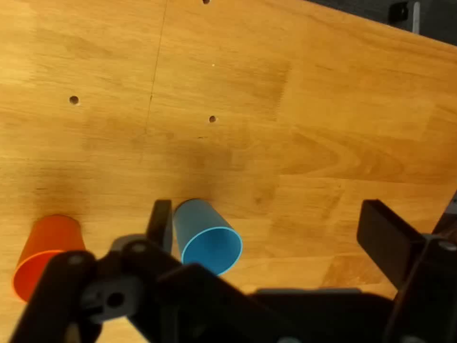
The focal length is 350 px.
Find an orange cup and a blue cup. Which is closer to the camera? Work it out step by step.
Orange cup: at (54, 237), depth ≈ 37.9 cm
Blue cup: at (209, 241), depth ≈ 46.4 cm
Compare the depths: 37.9 < 46.4
Closer to the camera: orange cup
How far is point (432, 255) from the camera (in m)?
0.109
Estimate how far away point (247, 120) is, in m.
0.446
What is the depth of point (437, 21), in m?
1.647
